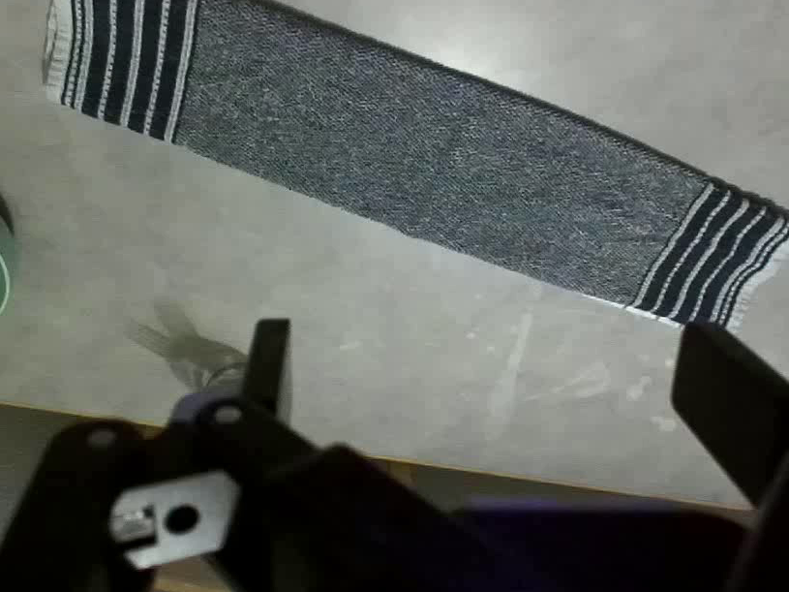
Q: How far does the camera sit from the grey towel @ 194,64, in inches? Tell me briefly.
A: The grey towel @ 194,64 is at a depth of 23.0 in.
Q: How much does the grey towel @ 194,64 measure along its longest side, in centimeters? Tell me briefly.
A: The overall length of the grey towel @ 194,64 works out to 68.5 cm.
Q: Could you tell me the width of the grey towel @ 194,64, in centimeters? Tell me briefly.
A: Width-wise, the grey towel @ 194,64 comes in at 14.9 cm.
